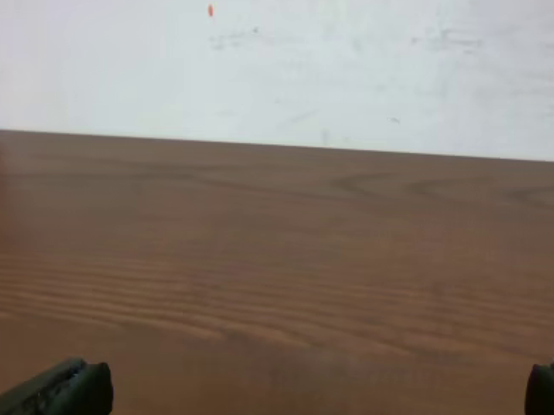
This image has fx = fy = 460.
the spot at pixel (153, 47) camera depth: 600 millimeters.
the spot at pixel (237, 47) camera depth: 579 millimeters.
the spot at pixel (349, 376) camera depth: 295 millimeters.
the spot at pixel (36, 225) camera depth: 476 millimeters.
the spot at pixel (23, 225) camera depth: 477 millimeters.
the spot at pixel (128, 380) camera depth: 305 millimeters.
